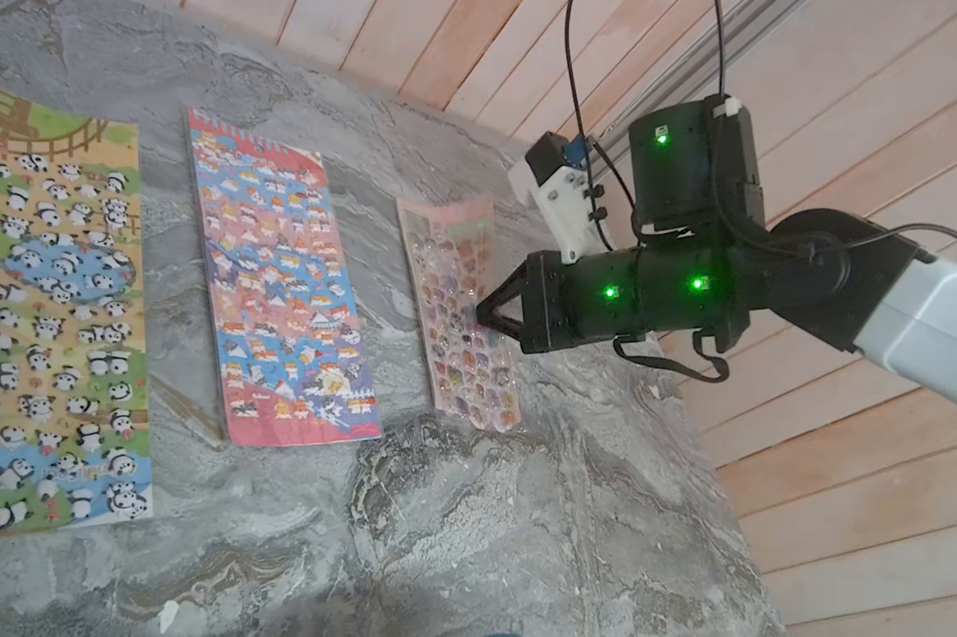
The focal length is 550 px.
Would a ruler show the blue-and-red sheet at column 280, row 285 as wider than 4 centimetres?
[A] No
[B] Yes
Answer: B
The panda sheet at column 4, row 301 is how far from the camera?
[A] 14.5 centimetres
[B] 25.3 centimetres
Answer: B
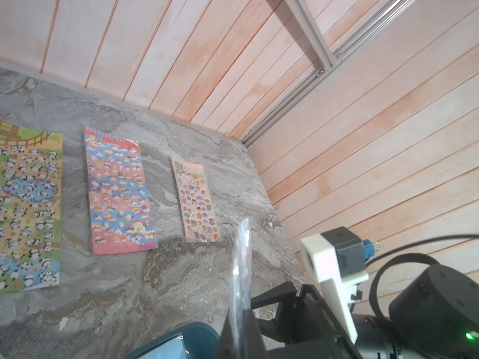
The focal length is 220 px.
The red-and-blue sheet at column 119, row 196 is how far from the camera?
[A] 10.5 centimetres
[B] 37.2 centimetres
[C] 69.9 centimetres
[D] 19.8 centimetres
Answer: B
